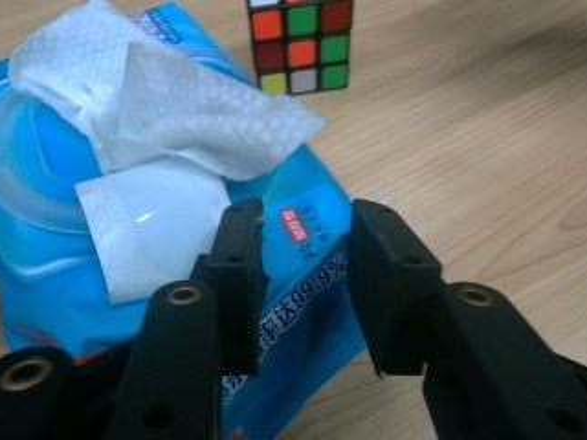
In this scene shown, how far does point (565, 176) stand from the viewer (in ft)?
0.66

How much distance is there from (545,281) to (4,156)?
0.684 feet

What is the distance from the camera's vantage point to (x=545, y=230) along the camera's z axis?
0.18 m

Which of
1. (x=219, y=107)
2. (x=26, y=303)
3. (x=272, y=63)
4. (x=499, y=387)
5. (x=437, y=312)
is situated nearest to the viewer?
(x=499, y=387)

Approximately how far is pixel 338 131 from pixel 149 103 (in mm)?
127

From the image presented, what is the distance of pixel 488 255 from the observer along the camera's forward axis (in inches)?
6.99

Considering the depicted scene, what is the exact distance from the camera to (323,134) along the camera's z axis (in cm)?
22.8

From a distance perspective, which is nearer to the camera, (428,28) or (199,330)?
(199,330)

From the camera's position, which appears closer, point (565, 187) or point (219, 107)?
point (219, 107)

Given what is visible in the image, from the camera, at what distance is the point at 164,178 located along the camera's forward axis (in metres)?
0.12

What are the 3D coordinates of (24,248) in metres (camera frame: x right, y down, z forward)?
(-0.075, 0.008, 0.106)

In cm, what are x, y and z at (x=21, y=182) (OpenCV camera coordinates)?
(-8.4, -1.2, 11.7)

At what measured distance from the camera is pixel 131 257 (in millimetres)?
104

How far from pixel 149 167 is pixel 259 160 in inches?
1.31

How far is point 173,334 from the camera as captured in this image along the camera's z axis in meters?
0.06

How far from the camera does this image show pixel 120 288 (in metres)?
0.10

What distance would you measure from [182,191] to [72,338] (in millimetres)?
48

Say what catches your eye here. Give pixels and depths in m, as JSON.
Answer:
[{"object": "wipes pack", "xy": [312, 275], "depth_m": 0.104}]
